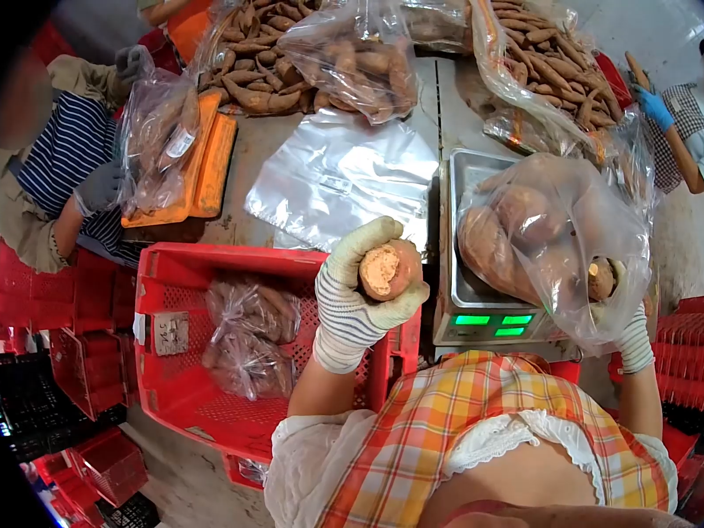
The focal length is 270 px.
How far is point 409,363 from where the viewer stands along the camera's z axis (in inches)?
16.56

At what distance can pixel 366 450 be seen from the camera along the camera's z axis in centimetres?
19.3

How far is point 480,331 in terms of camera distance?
40.7cm

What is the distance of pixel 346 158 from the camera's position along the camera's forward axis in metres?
0.49

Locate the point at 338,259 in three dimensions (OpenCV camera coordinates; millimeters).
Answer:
(-10, -3, 202)

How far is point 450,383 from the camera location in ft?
0.83

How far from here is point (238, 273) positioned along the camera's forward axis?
0.69 m

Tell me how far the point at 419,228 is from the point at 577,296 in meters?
0.33

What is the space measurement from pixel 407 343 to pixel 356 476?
0.923 feet

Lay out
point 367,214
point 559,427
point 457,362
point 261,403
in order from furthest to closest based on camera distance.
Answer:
1. point 261,403
2. point 367,214
3. point 457,362
4. point 559,427

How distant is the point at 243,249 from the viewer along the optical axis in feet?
1.51

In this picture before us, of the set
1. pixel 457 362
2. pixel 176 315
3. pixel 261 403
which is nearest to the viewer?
pixel 457 362

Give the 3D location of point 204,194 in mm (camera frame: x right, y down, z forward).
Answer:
(-287, -130, 450)

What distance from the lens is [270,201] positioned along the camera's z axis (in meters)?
0.49

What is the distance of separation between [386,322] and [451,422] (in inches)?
4.52

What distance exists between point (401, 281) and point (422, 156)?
0.39 meters

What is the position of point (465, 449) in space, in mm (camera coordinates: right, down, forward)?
(90, 156, 170)

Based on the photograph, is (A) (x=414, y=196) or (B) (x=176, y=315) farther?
(B) (x=176, y=315)

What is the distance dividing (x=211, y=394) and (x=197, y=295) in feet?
0.94

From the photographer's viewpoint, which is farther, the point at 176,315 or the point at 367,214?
the point at 176,315

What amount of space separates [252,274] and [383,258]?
0.57 meters

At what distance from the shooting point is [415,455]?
173 millimetres
